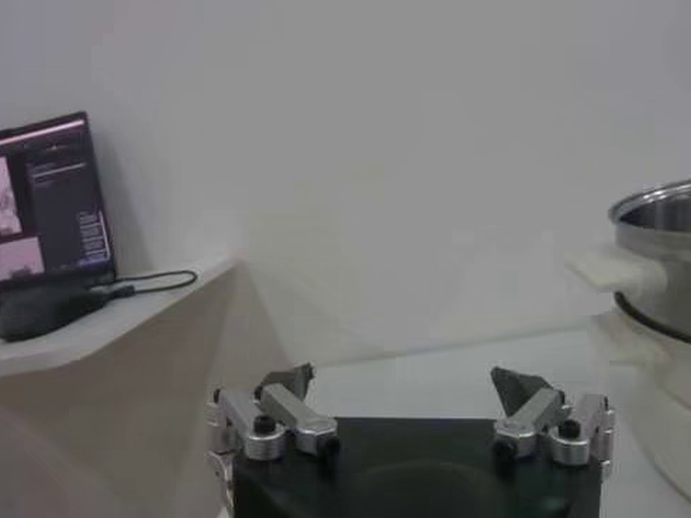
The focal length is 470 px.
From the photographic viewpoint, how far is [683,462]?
31.9 centimetres

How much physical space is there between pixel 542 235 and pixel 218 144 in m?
0.50

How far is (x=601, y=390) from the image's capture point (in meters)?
0.49

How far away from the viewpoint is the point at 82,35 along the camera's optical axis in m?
0.75

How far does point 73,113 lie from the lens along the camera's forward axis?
74.6 centimetres

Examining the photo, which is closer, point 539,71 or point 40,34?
point 539,71

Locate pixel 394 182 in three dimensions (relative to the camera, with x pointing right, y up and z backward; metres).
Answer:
(0.073, 0.112, -0.678)

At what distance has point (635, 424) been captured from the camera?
407 millimetres

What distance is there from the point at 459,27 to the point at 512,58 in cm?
8.5

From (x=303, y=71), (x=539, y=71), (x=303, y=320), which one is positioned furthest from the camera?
(x=303, y=320)

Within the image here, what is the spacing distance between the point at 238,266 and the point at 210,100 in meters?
0.25

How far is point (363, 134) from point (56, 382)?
687 mm

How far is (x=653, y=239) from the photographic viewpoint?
0.30m

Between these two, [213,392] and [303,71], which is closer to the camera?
[303,71]

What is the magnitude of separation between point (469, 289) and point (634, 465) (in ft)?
1.09

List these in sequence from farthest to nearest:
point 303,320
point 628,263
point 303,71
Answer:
point 303,320 > point 303,71 > point 628,263

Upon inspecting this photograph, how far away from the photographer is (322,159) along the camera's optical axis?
2.282ft

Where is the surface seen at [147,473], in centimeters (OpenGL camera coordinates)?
(-35.2, -38.3, -84.9)

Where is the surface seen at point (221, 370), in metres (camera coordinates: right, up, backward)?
(-0.203, -0.185, -0.785)

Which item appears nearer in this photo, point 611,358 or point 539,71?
point 611,358

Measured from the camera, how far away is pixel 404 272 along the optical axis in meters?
0.69

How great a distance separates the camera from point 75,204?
755 mm

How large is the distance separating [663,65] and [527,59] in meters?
0.18
